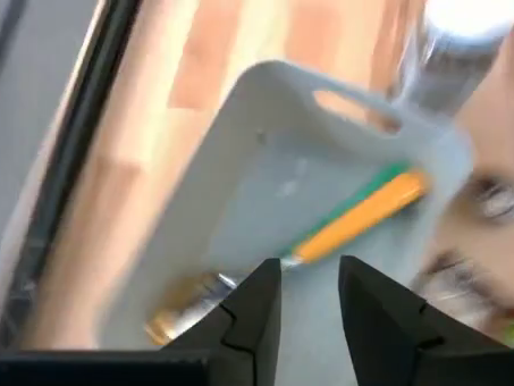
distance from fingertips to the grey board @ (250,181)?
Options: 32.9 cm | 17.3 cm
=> 17.3 cm
